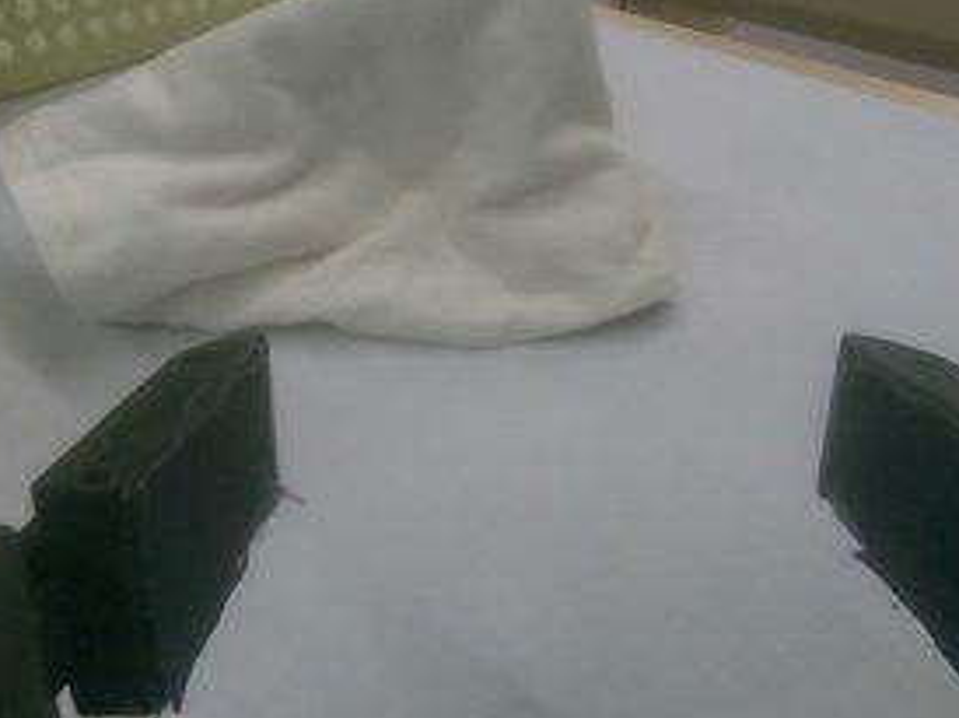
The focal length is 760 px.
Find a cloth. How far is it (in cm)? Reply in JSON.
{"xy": [355, 201], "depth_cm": 22.8}
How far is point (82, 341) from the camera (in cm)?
21.9
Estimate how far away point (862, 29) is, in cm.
152.4
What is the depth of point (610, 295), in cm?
23.1
